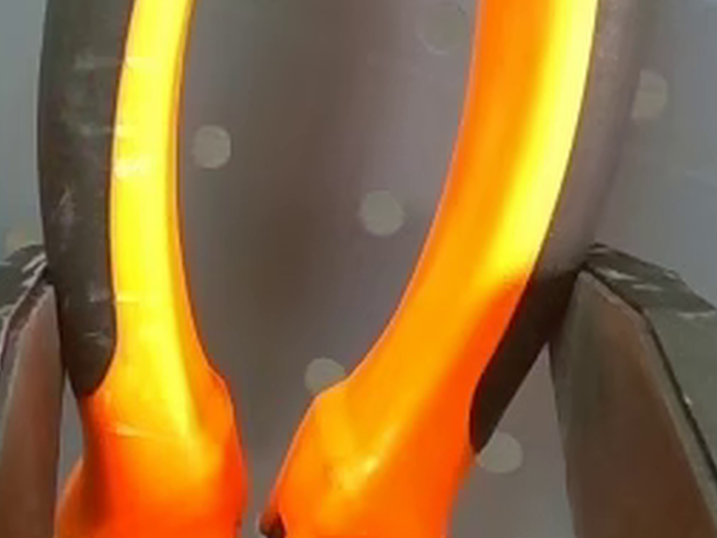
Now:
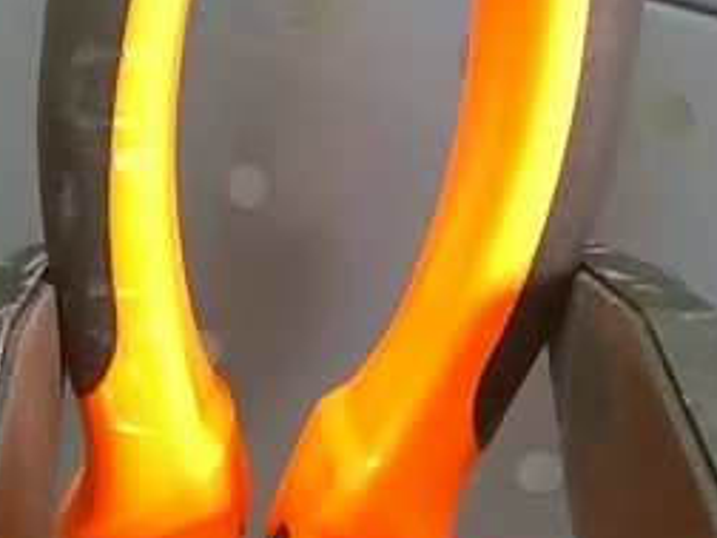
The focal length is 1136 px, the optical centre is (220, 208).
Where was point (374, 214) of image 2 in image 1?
hidden
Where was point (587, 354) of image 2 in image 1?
on the gripper
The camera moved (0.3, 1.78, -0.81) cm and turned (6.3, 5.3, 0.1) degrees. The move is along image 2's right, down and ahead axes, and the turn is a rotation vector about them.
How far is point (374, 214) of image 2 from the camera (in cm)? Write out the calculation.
Match in image 1: hidden, so can't triangulate
Depth ~ 15.3 cm
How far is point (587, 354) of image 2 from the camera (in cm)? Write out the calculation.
Match in image 1: it moves with the camera, so can't triangulate
Depth ~ 11.6 cm
